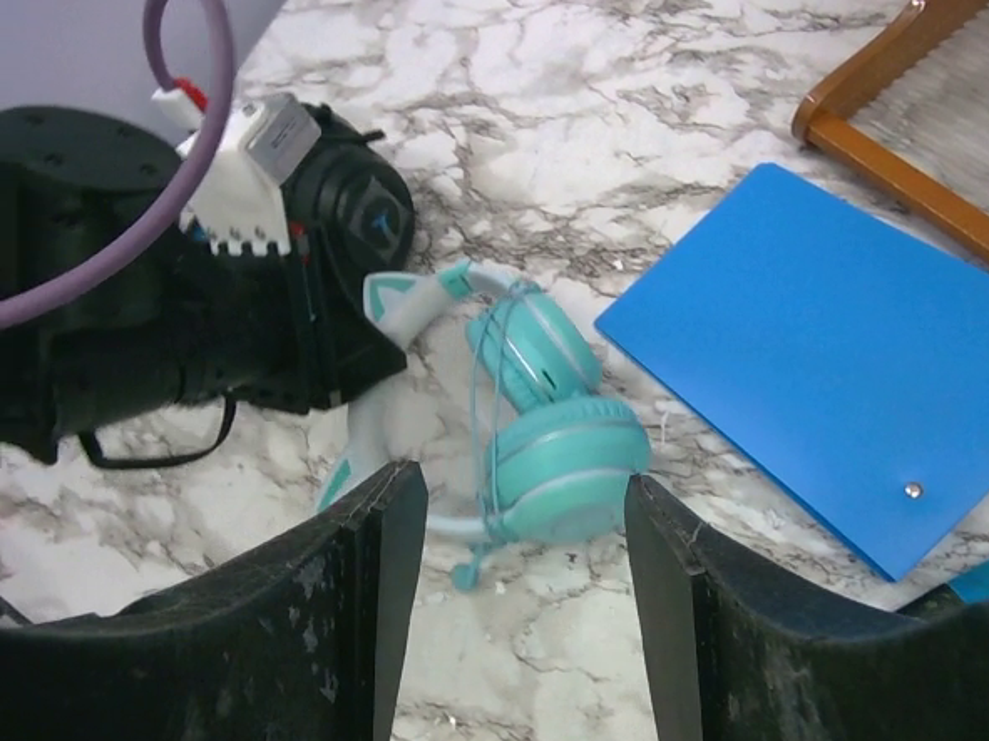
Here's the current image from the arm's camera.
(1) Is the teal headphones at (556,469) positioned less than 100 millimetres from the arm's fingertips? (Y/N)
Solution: N
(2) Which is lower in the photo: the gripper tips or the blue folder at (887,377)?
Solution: The gripper tips
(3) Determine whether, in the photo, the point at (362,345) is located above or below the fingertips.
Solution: Above
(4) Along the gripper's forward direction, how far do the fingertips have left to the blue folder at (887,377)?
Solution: Approximately 155 millimetres
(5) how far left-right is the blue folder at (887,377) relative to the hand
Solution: 193 millimetres right
